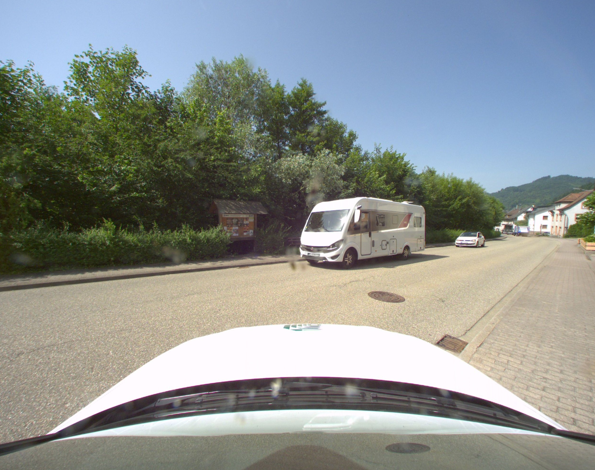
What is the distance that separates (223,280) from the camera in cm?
640

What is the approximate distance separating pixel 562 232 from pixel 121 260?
88.2 m

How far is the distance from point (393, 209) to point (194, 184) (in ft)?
30.6

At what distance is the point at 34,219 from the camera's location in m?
6.64

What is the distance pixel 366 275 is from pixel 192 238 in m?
6.57

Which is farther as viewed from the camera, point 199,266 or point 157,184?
point 157,184

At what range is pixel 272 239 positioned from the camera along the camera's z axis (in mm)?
11903

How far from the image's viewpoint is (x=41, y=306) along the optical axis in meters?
4.12

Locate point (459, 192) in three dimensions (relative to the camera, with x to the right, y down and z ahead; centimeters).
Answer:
(2364, -613, 3366)

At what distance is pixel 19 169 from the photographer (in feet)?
22.2

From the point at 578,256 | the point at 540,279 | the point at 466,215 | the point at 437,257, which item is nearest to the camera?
the point at 540,279

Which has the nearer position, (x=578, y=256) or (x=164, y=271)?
(x=164, y=271)

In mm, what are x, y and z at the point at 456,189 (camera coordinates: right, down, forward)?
(23837, -6618, 34411)

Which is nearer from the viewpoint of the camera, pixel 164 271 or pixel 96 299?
pixel 96 299

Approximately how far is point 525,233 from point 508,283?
9128 centimetres

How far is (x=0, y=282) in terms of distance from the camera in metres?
5.37

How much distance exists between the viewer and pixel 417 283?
257 inches

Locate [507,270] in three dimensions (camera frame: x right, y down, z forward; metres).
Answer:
(8.66, 1.44, 9.47)

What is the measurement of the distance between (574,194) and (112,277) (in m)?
93.5

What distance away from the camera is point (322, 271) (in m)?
7.85

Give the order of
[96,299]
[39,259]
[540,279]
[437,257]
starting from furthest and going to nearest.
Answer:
[437,257]
[540,279]
[39,259]
[96,299]

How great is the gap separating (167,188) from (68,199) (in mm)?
3444

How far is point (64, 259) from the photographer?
680 centimetres
